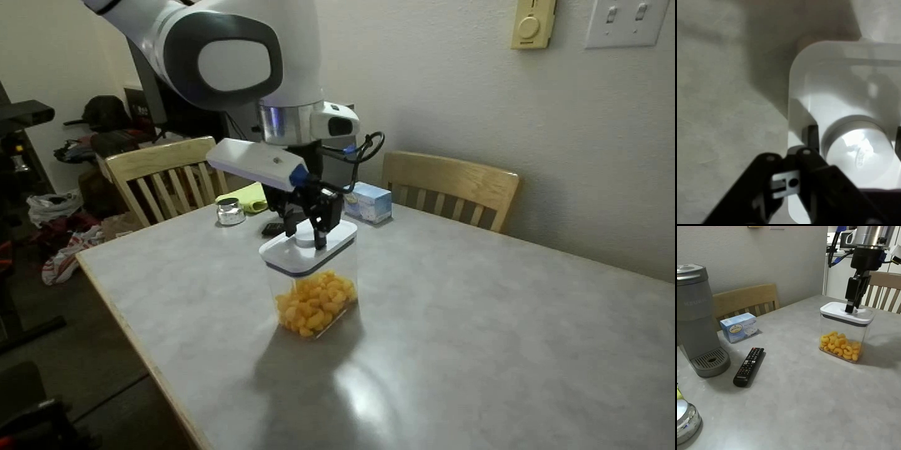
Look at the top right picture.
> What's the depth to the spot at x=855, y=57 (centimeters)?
Looks like 16 cm.
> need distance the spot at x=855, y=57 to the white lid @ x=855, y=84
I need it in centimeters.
That's roughly 2 cm.
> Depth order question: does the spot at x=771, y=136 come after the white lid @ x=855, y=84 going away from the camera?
yes
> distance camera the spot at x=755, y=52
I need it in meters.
0.30 m or so.
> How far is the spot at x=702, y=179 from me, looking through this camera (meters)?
0.39 m, roughly.
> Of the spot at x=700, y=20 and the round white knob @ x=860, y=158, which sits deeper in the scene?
I think the spot at x=700, y=20.
